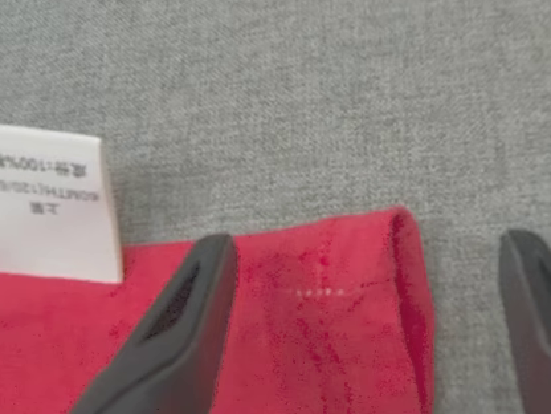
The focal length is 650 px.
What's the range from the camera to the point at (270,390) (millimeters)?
~115 mm.
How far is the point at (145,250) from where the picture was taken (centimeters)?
~13.4 cm.
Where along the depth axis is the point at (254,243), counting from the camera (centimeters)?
~12.4 cm.
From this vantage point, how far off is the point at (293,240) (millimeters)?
~121 mm.
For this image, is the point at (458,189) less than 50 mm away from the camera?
No.
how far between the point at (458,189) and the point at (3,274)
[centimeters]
~9.3 cm.
